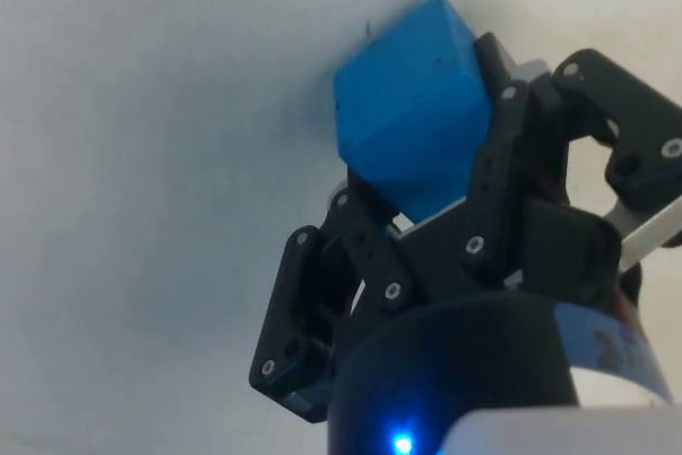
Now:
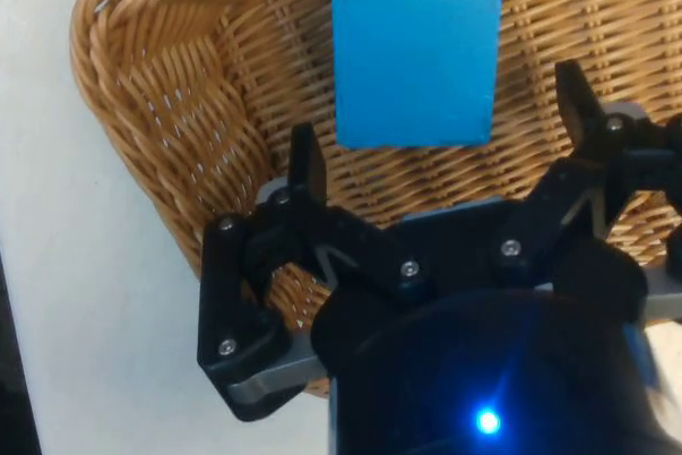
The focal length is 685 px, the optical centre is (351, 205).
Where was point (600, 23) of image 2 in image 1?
out of view
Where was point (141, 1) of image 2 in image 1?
out of view
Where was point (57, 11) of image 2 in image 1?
out of view
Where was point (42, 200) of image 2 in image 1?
out of view
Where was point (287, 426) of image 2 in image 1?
out of view
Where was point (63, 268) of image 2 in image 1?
out of view
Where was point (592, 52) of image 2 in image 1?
out of view
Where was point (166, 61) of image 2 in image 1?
out of view
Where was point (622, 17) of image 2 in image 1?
out of view
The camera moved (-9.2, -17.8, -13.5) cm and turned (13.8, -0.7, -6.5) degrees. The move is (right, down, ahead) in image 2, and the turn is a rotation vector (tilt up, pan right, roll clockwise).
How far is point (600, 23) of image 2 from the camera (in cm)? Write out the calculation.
Same point in image 1: out of view, so can't triangulate
Estimated depth ~ 25.5 cm
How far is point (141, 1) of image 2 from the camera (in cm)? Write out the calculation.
Same point in image 1: out of view, so can't triangulate
Estimated depth ~ 21.4 cm
